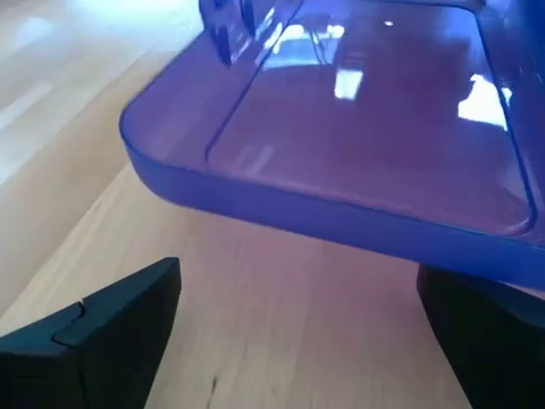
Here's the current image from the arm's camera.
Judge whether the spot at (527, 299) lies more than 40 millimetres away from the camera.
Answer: yes
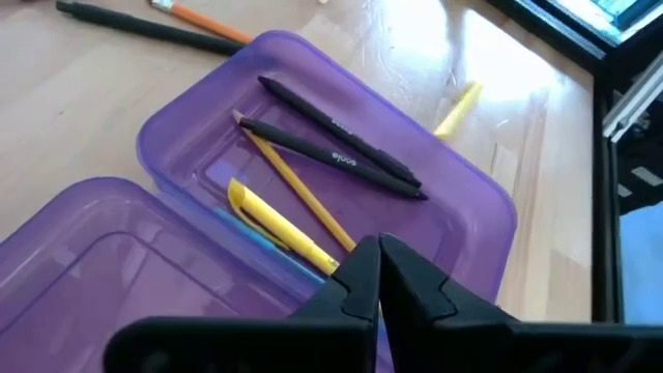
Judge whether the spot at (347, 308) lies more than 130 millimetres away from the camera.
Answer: no
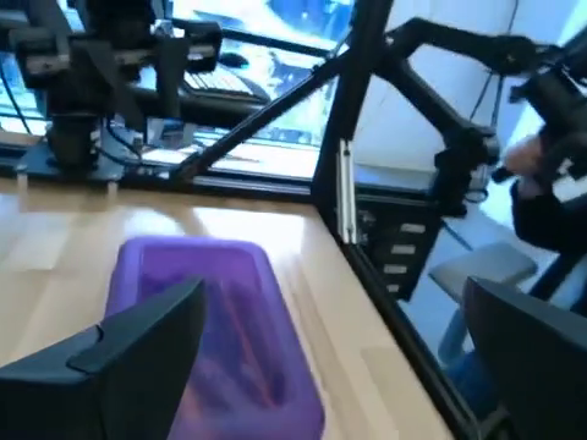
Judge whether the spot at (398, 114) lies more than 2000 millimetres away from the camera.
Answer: yes
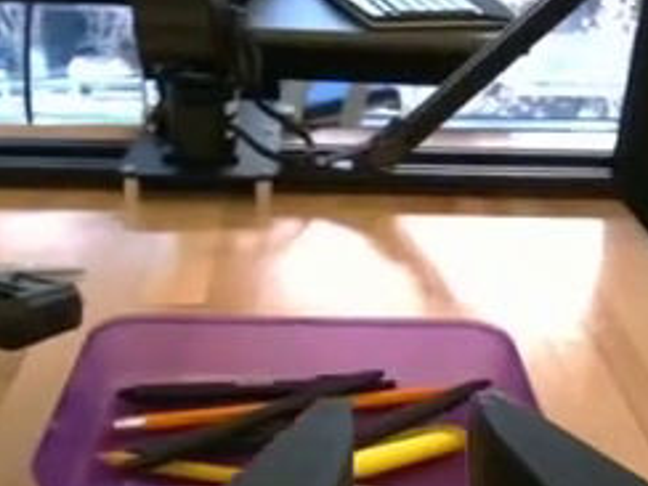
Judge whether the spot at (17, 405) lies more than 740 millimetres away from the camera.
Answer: no
